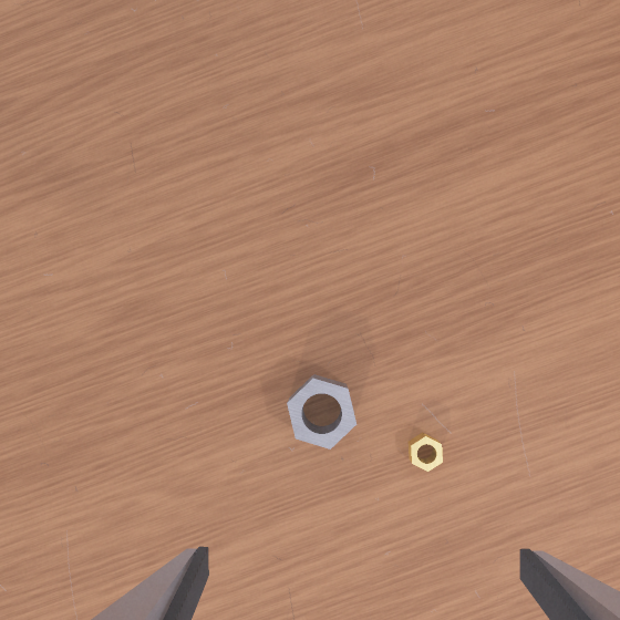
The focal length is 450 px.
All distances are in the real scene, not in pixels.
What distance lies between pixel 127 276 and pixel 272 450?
12.5 centimetres

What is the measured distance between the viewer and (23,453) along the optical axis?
0.25m

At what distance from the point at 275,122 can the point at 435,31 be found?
0.10 metres

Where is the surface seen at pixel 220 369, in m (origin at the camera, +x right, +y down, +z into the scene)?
(-0.049, 0.033, 0.249)

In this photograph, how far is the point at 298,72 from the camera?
0.25 meters

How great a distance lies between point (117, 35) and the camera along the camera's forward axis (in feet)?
0.84

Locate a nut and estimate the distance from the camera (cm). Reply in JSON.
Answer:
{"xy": [317, 431], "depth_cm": 23.5}

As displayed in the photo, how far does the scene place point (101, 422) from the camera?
0.25 m

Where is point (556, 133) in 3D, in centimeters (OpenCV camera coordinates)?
(13.4, -9.6, 24.6)

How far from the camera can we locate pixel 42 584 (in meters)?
0.25

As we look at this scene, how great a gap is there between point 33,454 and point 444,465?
226 millimetres

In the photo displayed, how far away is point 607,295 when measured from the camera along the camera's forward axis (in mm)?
243

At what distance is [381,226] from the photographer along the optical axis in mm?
248

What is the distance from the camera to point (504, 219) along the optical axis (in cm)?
24.6

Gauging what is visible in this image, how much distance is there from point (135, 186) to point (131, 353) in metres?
0.09
